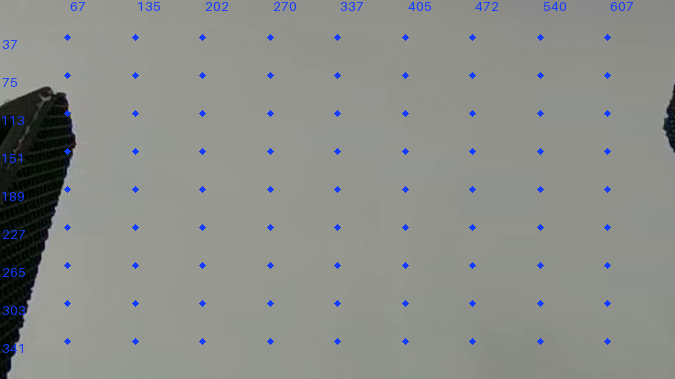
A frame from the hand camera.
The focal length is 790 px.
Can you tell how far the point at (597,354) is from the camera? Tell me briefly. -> The point at (597,354) is at a depth of 266 millimeters.
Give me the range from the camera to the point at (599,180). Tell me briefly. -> The depth of the point at (599,180) is 330 millimeters.
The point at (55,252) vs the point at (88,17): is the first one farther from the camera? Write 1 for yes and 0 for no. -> 0
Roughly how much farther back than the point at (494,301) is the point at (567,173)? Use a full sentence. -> Relative to the camera, the point at (567,173) is deeper than the point at (494,301) by 51 millimeters.
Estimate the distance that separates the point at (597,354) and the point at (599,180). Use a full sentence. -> The vector from the point at (597,354) to the point at (599,180) has a length of 90 millimeters.
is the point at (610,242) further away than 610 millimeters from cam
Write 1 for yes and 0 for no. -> 0
